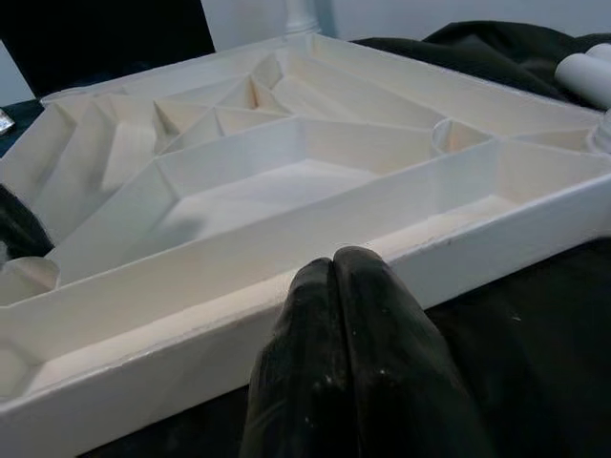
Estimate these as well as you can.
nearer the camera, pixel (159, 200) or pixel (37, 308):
Pixel (37, 308).
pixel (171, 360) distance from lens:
99 millimeters.
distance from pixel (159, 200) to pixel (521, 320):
167 millimeters.
